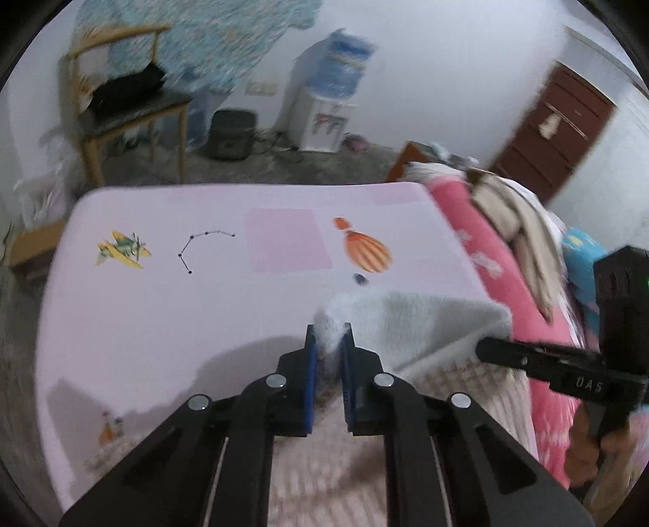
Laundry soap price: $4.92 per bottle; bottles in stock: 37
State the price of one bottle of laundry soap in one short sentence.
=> One bottle of laundry soap costs $4.92.
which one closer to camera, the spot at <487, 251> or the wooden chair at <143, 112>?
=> the spot at <487, 251>
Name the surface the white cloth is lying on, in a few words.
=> A pale pink printed sheet
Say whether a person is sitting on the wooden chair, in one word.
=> No
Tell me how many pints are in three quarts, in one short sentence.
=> There are six pints in three quarts.
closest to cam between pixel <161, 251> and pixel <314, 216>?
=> pixel <161, 251>
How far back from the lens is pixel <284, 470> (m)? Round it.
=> 0.13m
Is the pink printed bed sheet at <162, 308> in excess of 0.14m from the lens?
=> yes
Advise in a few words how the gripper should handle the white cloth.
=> Pinch a fold and lift gently
